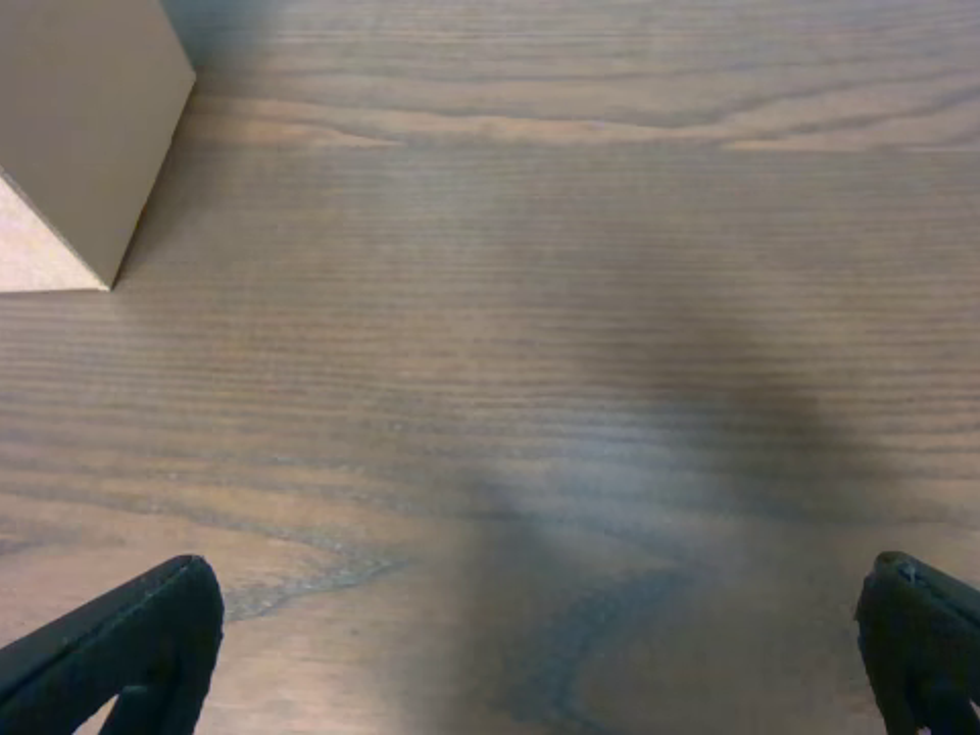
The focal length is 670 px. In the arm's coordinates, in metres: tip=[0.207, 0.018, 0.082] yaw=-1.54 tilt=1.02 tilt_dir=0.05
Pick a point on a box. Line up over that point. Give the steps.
Box: pixel (27, 141)
Where the gripper would land: (546, 697)
Gap right in the picture ≈ -0.163 m
Gap up in the picture ≈ 0.151 m
Picture right, in the arm's axes = (cos(yaw), sin(yaw)) = (cos(-1.54), sin(-1.54)) = (0.031, -1.000)
Picture up, in the arm's axes = (-sin(yaw), cos(yaw)) = (1.000, 0.031)
Move = gap right × picture right + gap up × picture up = -0.163 × (0.031, -1.000) + 0.151 × (1.000, 0.031) = (0.146, 0.168) m
New position = tip + move = (0.207, 0.018) + (0.146, 0.168) = (0.353, 0.186) m
Length of the move = √(0.146² + 0.168²) = 0.223 m
Lined up to begin with (within 0.02 m)? 0.223 ≥ 0.02, so no
